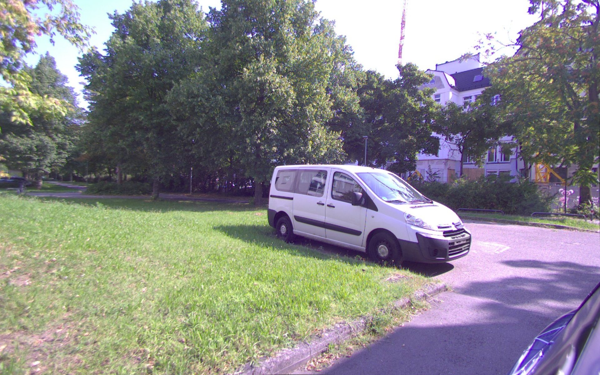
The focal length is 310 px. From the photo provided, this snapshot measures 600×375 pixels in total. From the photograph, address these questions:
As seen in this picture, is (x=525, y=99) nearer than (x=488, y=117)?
Yes

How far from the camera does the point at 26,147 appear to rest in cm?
2779

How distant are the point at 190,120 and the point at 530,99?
21.1m

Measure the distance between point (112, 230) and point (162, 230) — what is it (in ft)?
3.16

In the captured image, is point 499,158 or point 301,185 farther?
point 499,158

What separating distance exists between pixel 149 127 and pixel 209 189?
15.3 meters

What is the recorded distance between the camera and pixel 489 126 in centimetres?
1859

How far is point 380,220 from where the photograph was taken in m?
5.60

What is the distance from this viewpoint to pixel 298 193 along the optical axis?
7442 mm

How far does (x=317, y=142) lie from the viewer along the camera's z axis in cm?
1506

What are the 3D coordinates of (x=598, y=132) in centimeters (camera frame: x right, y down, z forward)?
(1407, -231, 1442)

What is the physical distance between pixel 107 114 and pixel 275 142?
10.5m

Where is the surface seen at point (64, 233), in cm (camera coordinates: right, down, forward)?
(-366, 75, 489)

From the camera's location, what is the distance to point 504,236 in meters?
9.00

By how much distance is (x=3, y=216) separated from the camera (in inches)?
212

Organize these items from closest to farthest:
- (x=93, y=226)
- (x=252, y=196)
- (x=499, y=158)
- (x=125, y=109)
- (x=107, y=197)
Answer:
1. (x=93, y=226)
2. (x=252, y=196)
3. (x=125, y=109)
4. (x=107, y=197)
5. (x=499, y=158)

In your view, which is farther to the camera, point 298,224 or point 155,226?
point 298,224

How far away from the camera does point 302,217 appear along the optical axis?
724cm

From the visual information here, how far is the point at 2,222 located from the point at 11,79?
2730 millimetres

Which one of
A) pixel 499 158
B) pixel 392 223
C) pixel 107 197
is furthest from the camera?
pixel 499 158

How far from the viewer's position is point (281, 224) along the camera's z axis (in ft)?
26.6

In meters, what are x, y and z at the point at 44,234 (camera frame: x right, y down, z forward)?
(-3.70, 0.72, 4.57)

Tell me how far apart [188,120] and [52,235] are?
11245 mm
